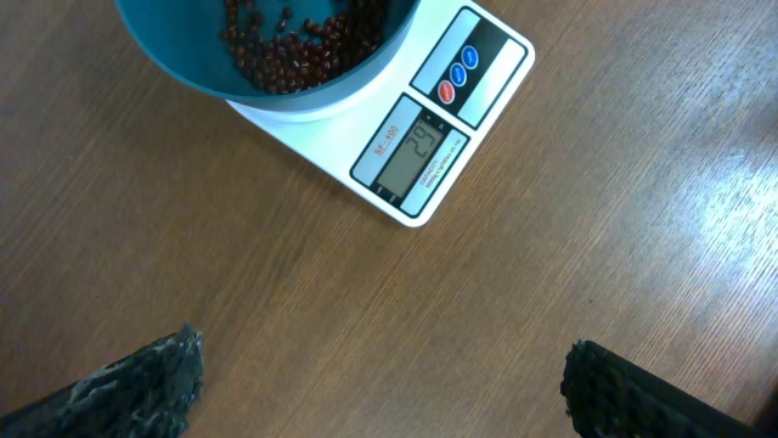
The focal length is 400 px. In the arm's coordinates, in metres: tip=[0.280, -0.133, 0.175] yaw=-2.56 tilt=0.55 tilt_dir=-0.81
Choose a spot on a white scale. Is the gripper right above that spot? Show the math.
White scale: pixel (393, 140)
Spot straight below the gripper: (417, 291)
Gap right in the image ≈ -0.016 m
Gap up in the image ≈ 0.103 m
Image right, in the arm's axes = (cos(yaw), sin(yaw)) = (cos(-2.56), sin(-2.56)) = (-0.836, -0.549)
Image up, in the arm's axes = (-sin(yaw), cos(yaw)) = (0.549, -0.836)
Move = gap right * image right + gap up * image up = -0.016 * (-0.836, -0.549) + 0.103 * (0.549, -0.836) = (0.070, -0.077) m
New position = tip + move = (0.280, -0.133) + (0.070, -0.077) = (0.350, -0.210) m
Distance to move = sqrt(0.070^2 + (-0.077)^2) = 0.104 m
Lined up (within 0.02 m)? 0.104 >= 0.02, so no
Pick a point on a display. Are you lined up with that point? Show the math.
Display: pixel (409, 159)
Spot straight below the gripper: (417, 291)
Gap right in the image ≈ -0.006 m
Gap up in the image ≈ 0.090 m
Image right, in the arm's axes = (cos(yaw), sin(yaw)) = (cos(-2.56), sin(-2.56)) = (-0.836, -0.549)
Image up, in the arm's axes = (-sin(yaw), cos(yaw)) = (0.549, -0.836)
Move = gap right * image right + gap up * image up = -0.006 * (-0.836, -0.549) + 0.090 * (0.549, -0.836) = (0.054, -0.072) m
New position = tip + move = (0.280, -0.133) + (0.054, -0.072) = (0.334, -0.205) m
Distance to move = sqrt(0.054^2 + (-0.072)^2) = 0.090 m
Lined up (within 0.02 m)? 0.090 >= 0.02, so no
